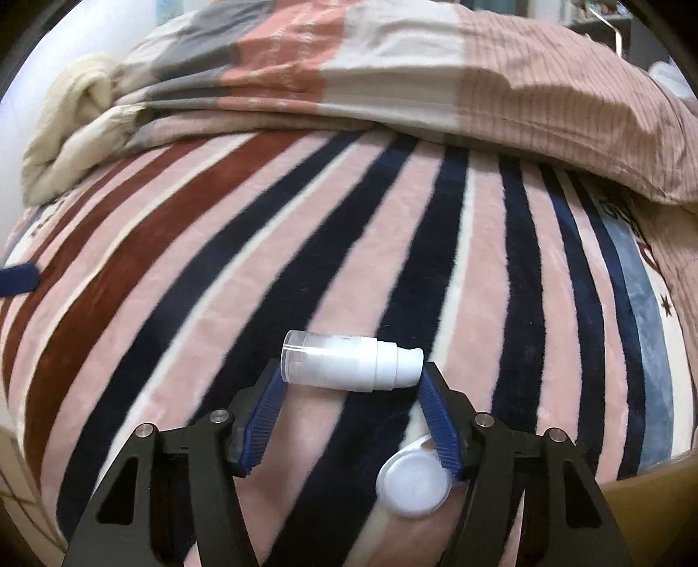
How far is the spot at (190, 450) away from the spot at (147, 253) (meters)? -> ~0.184 meters
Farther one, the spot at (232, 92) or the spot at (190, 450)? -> the spot at (232, 92)
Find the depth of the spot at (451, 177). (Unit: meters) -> ~0.239 meters
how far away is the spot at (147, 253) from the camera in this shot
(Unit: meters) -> ~0.173 meters
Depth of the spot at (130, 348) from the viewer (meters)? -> ~0.127 meters
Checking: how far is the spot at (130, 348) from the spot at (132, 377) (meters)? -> ~0.021 meters
